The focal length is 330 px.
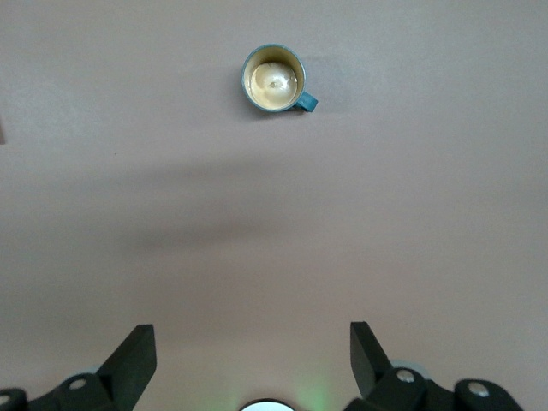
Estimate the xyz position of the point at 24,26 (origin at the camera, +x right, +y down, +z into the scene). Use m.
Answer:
(-0.375, -0.268, 0.491)

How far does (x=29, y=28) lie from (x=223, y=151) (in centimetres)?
33.6

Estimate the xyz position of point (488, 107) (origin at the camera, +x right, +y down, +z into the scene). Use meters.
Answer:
(0.333, -0.156, 0.516)

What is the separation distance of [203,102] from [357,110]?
0.242 meters

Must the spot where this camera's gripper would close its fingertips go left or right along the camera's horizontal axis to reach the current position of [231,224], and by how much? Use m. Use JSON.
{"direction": "left", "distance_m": 0.066}

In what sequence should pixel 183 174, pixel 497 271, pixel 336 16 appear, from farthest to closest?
pixel 497 271
pixel 183 174
pixel 336 16

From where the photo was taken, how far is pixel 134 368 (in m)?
0.126

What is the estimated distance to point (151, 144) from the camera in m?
0.536

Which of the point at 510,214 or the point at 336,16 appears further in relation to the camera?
the point at 510,214

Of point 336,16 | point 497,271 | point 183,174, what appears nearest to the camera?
point 336,16

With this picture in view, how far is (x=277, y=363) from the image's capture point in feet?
2.121

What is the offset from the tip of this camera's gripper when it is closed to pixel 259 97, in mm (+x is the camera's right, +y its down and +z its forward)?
(-15, -227, 341)

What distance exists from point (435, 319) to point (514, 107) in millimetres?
390

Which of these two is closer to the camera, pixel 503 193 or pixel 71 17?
pixel 71 17

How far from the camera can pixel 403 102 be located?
1.690 ft

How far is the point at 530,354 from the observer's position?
63.8cm

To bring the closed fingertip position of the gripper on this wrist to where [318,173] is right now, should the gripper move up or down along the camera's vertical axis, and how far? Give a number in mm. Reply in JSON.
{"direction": "up", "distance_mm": 115}

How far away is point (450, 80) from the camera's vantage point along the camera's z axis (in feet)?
1.659

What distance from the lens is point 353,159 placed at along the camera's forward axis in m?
0.540

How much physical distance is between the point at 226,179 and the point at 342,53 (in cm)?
26.5

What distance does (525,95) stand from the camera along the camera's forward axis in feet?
1.673

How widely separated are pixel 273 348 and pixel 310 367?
8.6 centimetres

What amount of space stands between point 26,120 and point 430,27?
64.4 cm

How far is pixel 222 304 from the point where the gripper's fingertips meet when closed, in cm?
47.4

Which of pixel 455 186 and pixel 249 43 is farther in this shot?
pixel 455 186

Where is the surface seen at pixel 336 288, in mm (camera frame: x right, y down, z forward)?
(109, 149, 602)

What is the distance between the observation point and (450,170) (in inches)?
21.37
